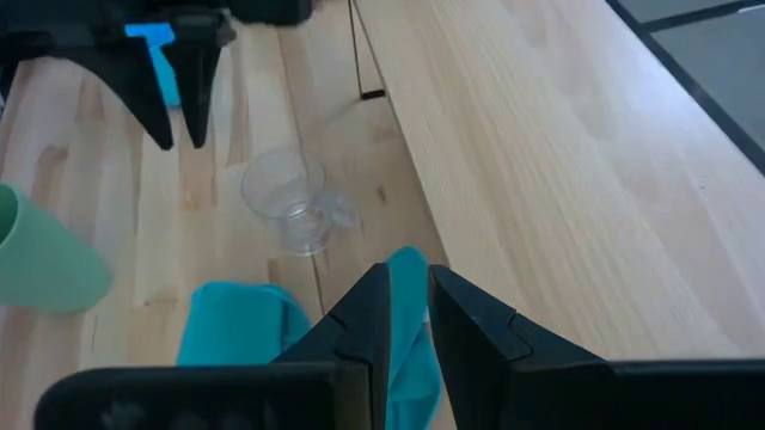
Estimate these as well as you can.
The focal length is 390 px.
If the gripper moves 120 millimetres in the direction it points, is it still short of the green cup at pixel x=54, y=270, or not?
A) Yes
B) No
A
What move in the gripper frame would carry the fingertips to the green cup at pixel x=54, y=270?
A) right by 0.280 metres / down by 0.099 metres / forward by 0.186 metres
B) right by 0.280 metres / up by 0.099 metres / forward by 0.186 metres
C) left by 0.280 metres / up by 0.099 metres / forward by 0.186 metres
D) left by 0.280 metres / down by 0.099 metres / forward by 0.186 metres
D
